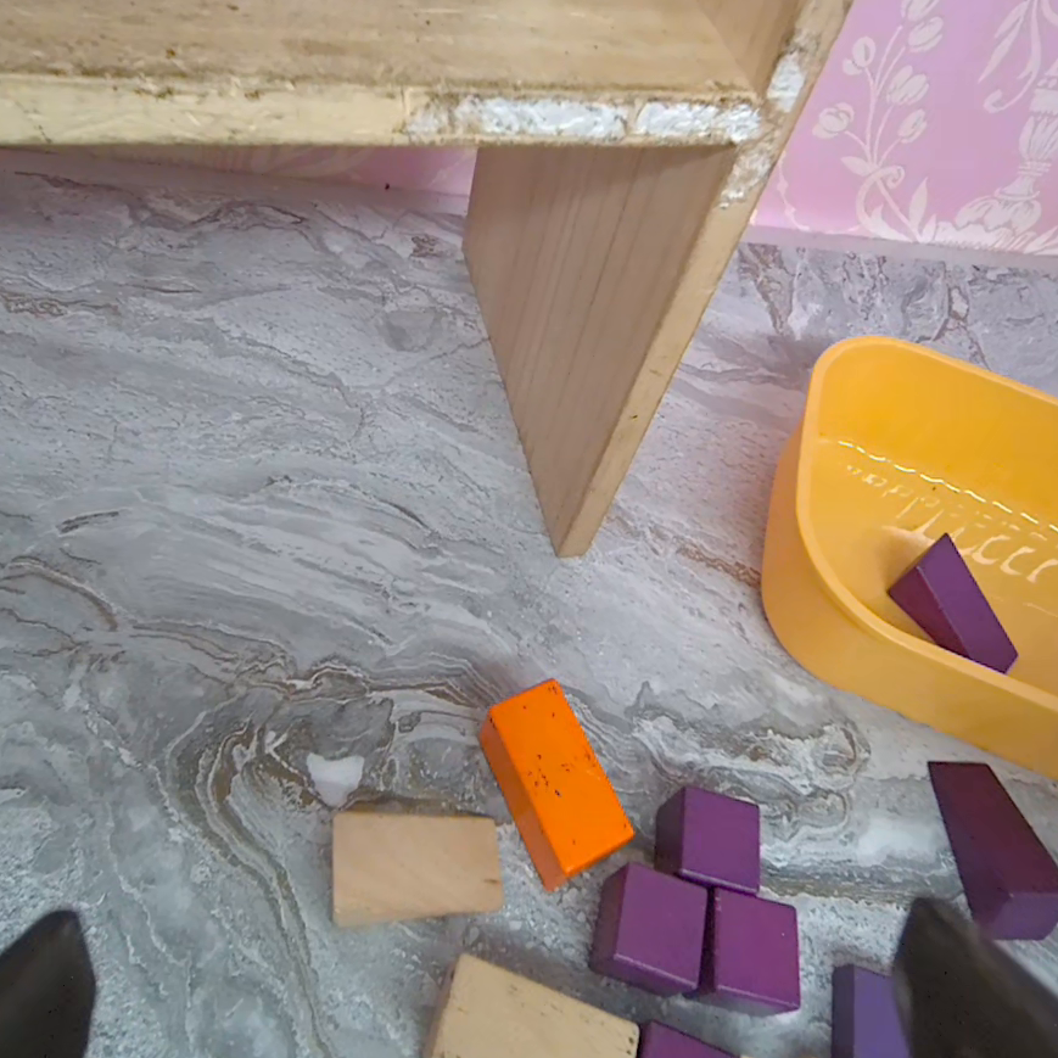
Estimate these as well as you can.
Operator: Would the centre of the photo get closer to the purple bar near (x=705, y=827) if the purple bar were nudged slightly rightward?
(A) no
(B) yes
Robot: A
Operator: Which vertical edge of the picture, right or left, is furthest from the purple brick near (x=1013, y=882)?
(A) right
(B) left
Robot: B
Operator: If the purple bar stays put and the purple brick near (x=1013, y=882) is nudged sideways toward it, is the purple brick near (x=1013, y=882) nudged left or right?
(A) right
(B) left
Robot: B
